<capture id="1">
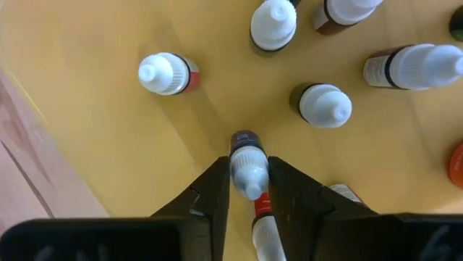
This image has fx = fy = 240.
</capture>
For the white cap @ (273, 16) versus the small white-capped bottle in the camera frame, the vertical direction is up.
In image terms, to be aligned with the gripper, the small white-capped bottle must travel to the left.
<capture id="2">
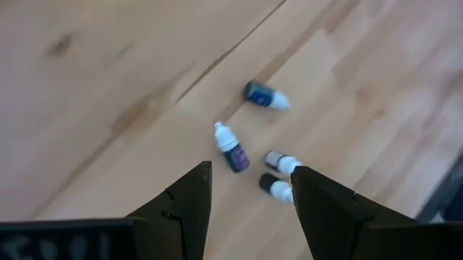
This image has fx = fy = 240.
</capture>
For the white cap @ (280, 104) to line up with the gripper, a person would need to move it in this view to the left.
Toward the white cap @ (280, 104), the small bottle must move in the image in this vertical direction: up.
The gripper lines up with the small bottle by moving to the left.
